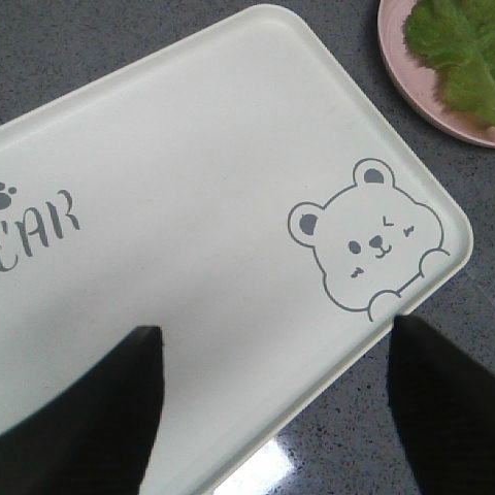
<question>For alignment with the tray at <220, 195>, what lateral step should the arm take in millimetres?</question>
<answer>Laterally, the tray at <220, 195> lies away from the gripper tips by 35 millimetres left.</answer>
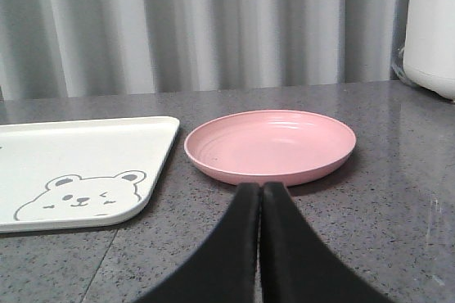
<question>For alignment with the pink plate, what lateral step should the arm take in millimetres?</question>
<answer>Laterally, the pink plate lies away from the gripper tips by 40 millimetres right.</answer>
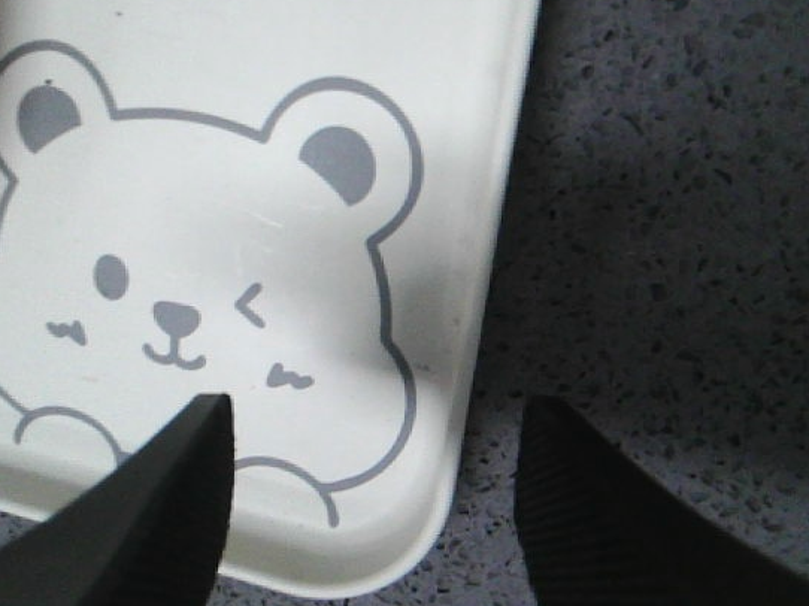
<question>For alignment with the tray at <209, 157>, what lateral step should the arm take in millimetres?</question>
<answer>Laterally, the tray at <209, 157> lies away from the gripper tips by 37 millimetres left.</answer>
